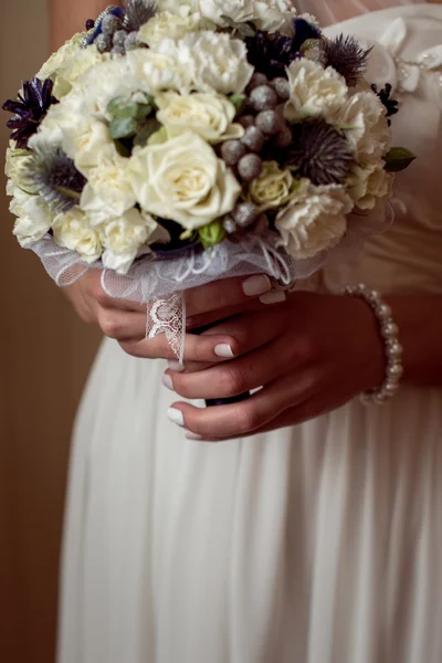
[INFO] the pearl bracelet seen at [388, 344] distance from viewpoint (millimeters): 677
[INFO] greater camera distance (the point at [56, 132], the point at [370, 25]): point at [370, 25]
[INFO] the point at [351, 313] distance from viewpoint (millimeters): 668
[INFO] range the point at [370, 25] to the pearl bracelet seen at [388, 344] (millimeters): 214
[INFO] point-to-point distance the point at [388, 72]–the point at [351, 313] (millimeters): 157
